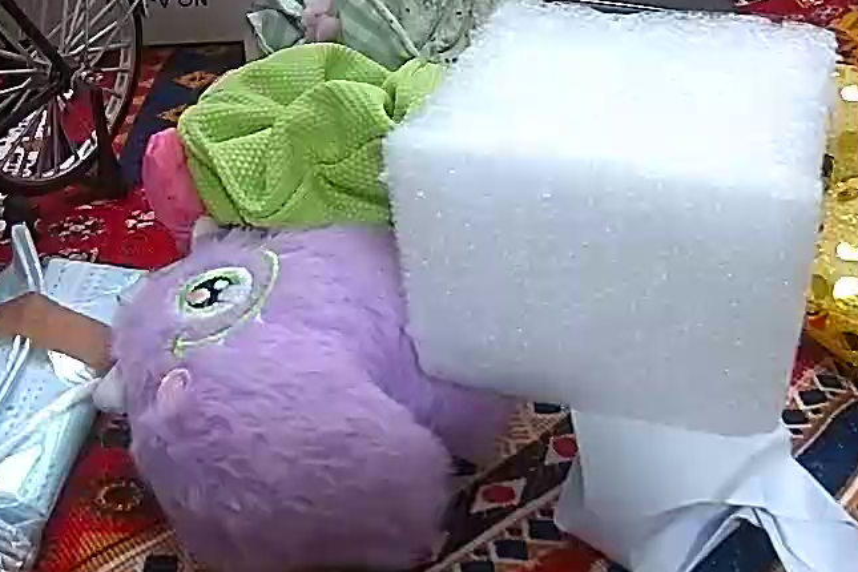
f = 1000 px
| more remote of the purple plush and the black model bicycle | black model bicycle |
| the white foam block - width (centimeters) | 6 |
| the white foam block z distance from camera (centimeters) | 13 |
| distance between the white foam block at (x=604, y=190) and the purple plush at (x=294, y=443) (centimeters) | 6 |
